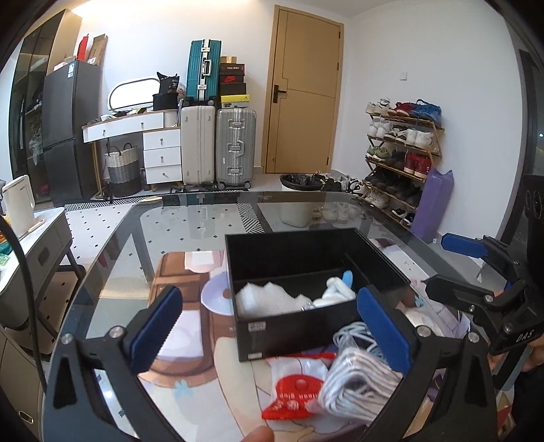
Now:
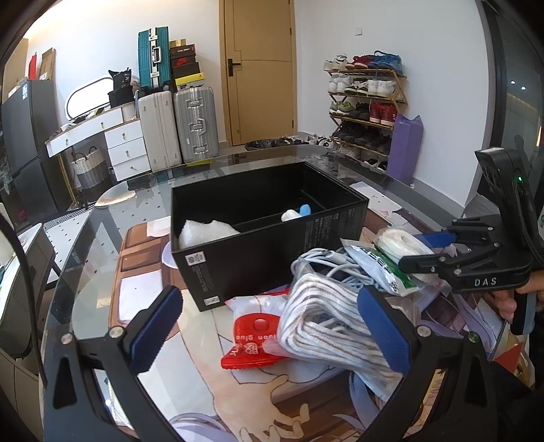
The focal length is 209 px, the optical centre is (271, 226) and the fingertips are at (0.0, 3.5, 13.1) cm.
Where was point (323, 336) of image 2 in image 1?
[357, 401]
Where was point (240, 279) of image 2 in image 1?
[286, 342]
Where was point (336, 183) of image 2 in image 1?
[382, 258]
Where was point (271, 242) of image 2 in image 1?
[322, 315]
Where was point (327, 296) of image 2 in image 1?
[366, 369]
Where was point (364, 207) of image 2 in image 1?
[405, 288]
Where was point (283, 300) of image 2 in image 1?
[322, 364]
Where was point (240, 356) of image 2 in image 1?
[281, 410]
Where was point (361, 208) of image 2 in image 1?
[402, 289]
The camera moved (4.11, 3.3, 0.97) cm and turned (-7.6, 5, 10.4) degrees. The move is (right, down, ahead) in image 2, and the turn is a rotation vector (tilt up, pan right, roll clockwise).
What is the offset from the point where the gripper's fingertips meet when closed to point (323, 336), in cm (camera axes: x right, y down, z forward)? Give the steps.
In image 1: (357, 401)
Lens distortion: too large to triangulate
Depth ≈ 10.8 cm
Right of the camera ≈ 3.1 cm
Down from the camera ≈ 6.5 cm
Offset = (right, down, depth) - fingertips = (3.1, 6.5, 10.8) - (0.0, 3.5, 13.1) = (3.1, 3.0, -2.3) cm
Between the fingers? no
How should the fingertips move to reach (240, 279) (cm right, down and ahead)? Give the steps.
In image 1: (286, 342)
Lens distortion: too large to triangulate
Depth ≈ 16.7 cm
Right of the camera ≈ -2.5 cm
Down from the camera ≈ 4.4 cm
Offset = (right, down, depth) - fingertips = (-2.5, 4.4, 16.7) - (0.0, 3.5, 13.1) = (-2.5, 0.9, 3.6) cm
Between the fingers? no
